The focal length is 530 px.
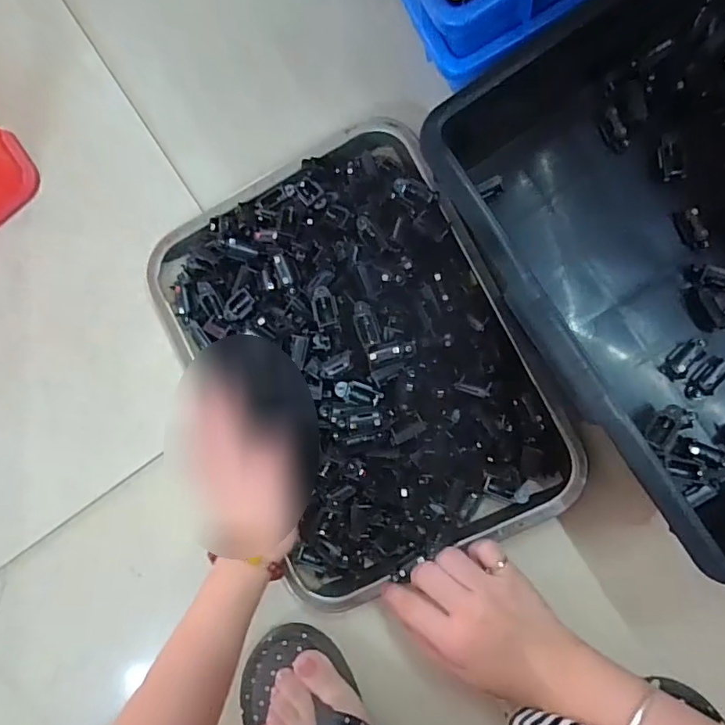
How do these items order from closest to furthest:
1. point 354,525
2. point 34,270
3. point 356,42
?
point 354,525 < point 356,42 < point 34,270

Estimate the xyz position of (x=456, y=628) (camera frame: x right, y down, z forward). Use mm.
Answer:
(63, 178, 352)

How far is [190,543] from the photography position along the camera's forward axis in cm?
47.7

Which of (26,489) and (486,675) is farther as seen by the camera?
(26,489)

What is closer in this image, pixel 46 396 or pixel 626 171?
pixel 626 171

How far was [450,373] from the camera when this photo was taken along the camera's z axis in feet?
1.331

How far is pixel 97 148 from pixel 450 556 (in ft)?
1.563

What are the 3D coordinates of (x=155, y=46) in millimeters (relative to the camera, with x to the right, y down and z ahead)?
(-190, -291, 486)

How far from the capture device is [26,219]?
0.514 metres

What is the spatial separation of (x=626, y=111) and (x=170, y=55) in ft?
1.300

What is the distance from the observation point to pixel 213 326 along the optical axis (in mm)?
433

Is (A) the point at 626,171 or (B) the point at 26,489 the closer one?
(A) the point at 626,171

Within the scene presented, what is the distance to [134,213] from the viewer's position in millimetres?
493

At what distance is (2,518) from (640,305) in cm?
60.3

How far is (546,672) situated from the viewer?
33.3 cm

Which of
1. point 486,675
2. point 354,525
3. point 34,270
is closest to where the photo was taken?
point 486,675

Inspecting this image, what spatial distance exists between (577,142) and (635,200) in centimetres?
6.5

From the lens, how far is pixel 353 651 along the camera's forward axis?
445 millimetres

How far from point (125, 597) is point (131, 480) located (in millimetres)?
103

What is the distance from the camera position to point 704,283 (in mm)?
392

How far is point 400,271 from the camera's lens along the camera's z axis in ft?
1.291

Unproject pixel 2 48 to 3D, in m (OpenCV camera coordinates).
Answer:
(-0.350, -0.305, 0.515)

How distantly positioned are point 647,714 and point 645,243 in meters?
0.319
